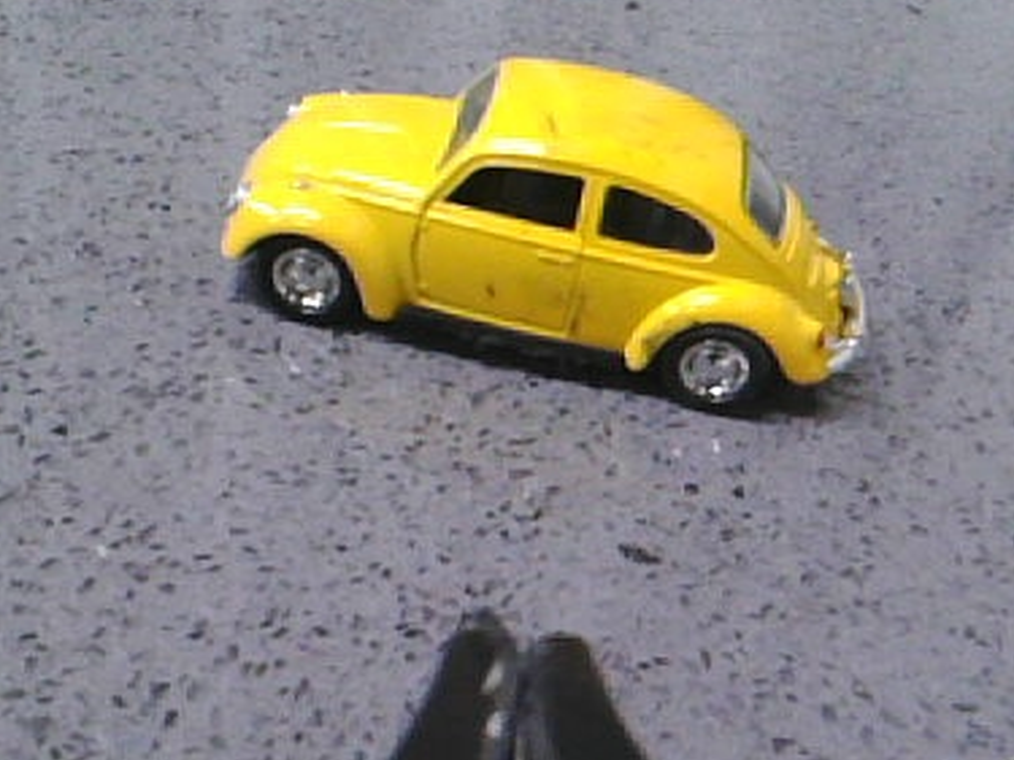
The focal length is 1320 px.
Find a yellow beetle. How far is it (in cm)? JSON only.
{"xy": [580, 204], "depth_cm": 20.2}
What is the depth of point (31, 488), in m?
0.182
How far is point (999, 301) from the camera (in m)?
0.264
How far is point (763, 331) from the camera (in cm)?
20.7
